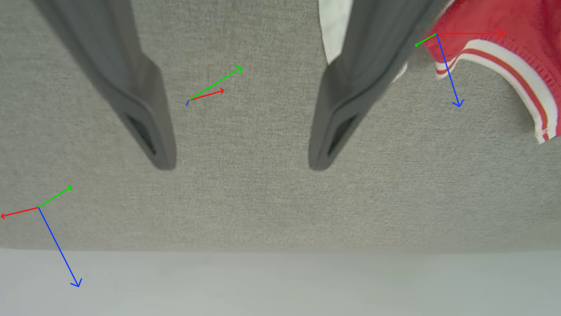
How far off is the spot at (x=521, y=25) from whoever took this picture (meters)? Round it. Around 0.21 meters.
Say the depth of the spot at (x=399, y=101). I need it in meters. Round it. Around 0.24 meters.
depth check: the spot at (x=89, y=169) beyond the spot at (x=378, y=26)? Yes.
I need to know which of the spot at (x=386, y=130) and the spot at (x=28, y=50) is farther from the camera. The spot at (x=386, y=130).
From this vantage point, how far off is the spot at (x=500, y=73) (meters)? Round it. Around 0.24 meters.
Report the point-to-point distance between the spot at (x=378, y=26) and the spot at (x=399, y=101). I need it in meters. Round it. Around 0.19 meters.
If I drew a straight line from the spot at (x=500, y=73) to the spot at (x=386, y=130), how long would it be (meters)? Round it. Around 0.08 meters.
